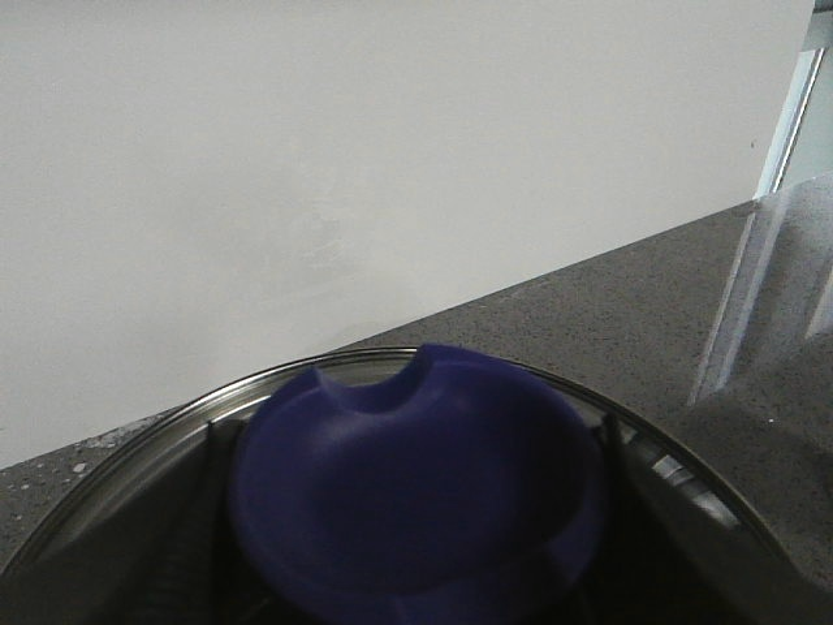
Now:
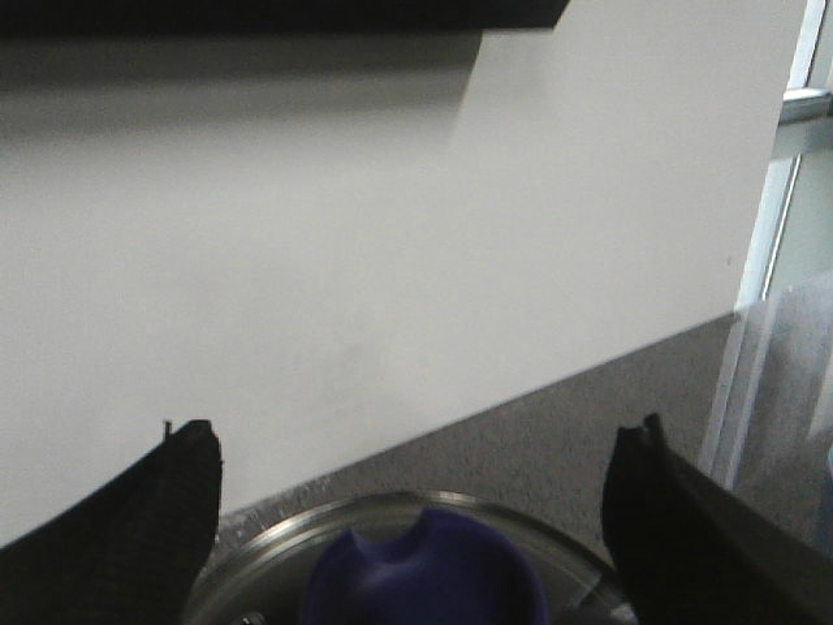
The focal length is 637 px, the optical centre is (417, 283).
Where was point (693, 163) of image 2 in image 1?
[726, 22]
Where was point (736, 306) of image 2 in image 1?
[755, 195]
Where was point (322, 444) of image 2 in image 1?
[302, 326]
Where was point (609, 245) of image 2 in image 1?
[627, 115]
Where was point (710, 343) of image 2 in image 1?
[725, 231]
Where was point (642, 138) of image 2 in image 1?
out of view
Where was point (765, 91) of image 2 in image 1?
out of view
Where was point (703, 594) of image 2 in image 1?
on the gripper
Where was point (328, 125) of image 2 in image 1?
out of view
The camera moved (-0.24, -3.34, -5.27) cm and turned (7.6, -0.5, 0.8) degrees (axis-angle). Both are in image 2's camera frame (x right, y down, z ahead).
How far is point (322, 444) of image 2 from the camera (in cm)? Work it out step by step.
In image 1: (302, 326)
Lens distortion: small
With the camera's turn undone = (302, 326) rotated by (-7.6, 0.5, -0.8) degrees = (307, 414)
Disparity in y = 414 − 444 = -30 px
Pixels from centre = 414 − 283 = 131 px
Depth = (focal length × move down − pixels from centre × move ahead) / disparity = (637 × (-3.34) − 131 × (-5.27)) / (-30) = (-2127.58 − (-690.37)) / (-30) = -1437.21 / (-30) = 47.9 cm
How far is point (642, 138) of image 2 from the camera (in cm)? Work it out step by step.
In image 1: out of view, so can't triangulate
Depth by eye ≈ 55.9 cm
